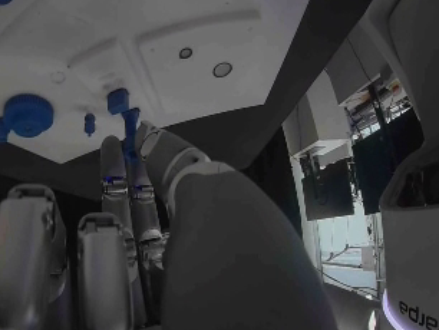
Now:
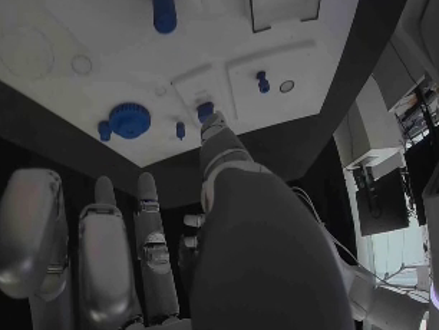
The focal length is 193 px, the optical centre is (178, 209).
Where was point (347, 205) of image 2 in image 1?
[293, 190]
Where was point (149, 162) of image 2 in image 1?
[67, 159]
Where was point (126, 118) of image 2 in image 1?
[23, 112]
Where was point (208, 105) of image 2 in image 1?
[121, 92]
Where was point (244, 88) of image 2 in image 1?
[165, 70]
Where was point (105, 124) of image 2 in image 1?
[0, 121]
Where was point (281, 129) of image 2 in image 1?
[219, 120]
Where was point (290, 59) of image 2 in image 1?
[225, 33]
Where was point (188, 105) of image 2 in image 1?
[95, 93]
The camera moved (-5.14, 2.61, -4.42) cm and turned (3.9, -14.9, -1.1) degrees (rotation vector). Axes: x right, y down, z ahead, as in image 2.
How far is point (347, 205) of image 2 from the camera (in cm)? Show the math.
Match in image 1: (293, 190)
Lens distortion: too large to triangulate
Estimated depth ≈ 124.2 cm
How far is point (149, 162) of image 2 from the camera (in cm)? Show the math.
Match in image 1: (67, 159)
Lens distortion: too large to triangulate
Estimated depth ≈ 41.2 cm
